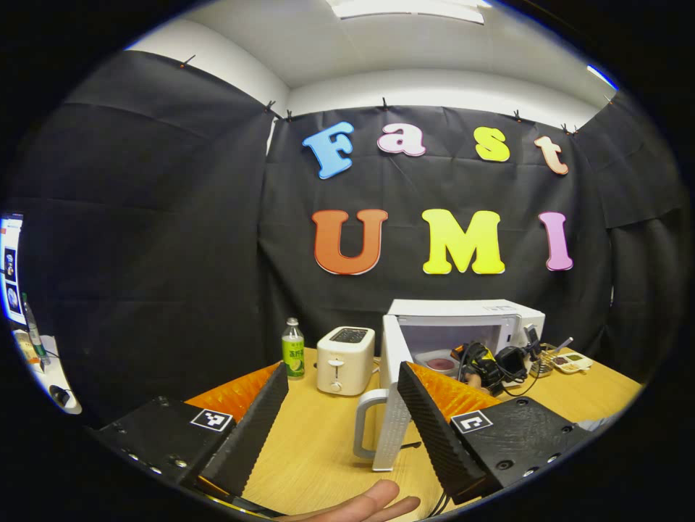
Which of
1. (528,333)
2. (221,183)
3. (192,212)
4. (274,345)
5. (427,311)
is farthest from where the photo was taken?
(274,345)

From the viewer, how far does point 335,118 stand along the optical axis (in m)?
0.97

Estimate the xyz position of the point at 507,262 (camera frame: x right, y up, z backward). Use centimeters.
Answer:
(61.8, -0.1, -74.0)

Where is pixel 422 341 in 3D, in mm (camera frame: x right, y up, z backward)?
(195, -237, -549)

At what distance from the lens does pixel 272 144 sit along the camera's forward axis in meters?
1.02

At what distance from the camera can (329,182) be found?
95.8cm

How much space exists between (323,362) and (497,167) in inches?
41.44

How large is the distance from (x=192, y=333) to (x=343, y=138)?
1.13m

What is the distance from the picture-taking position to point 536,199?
0.71 m

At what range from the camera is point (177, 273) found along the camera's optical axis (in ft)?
2.09

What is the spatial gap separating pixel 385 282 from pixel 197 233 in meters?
0.74

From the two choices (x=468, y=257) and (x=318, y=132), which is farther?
(x=318, y=132)

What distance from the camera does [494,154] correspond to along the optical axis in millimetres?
781

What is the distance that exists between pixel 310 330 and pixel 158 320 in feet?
2.01

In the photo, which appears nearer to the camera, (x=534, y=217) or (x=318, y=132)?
(x=534, y=217)

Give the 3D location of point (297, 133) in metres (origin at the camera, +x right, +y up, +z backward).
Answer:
(-0.256, 0.746, -1.003)

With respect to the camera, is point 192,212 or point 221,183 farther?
point 221,183

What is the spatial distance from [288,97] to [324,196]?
3.509ft

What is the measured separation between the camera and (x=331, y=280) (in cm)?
91.6

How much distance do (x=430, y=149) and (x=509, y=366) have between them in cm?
95.2

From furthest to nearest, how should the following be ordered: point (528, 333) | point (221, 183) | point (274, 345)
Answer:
point (274, 345)
point (221, 183)
point (528, 333)

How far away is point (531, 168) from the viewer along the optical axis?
2.365 feet

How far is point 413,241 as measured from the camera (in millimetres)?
848
